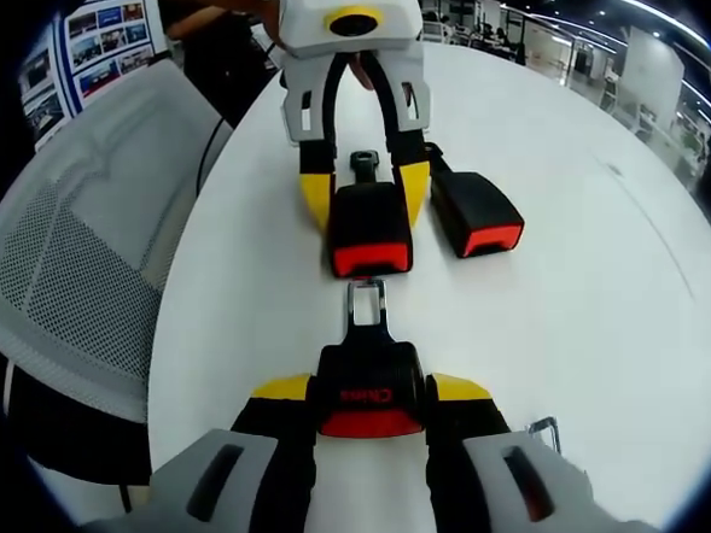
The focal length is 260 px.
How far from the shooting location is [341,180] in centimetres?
23.1

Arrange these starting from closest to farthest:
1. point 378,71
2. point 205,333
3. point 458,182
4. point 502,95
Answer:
point 378,71 → point 205,333 → point 458,182 → point 502,95

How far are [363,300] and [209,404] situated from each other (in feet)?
0.394

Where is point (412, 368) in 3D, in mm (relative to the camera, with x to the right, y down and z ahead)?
(27, 48, 112)

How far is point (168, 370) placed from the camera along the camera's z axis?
135mm

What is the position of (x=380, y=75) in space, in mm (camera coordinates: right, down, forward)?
(16, -124, 131)

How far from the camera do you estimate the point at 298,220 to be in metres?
0.205

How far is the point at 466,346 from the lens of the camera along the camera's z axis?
0.433ft

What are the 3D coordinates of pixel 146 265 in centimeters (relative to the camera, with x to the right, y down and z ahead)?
(-21.6, 0.0, 19.9)

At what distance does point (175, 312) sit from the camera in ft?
0.534

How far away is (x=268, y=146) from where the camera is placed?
29.6 cm

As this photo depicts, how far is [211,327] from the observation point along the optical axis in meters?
0.154

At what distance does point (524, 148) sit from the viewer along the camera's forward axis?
25.6 cm

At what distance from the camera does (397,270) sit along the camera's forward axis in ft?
0.515

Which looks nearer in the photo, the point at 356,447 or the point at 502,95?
the point at 356,447

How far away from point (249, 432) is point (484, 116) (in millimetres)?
454

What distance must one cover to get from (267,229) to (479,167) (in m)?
0.218

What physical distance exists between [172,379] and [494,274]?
0.237 m

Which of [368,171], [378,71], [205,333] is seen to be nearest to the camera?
[378,71]

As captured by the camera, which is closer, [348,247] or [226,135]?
[348,247]

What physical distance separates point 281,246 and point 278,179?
9.7 centimetres

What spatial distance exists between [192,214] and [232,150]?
0.442ft

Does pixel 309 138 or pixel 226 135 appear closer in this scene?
pixel 309 138
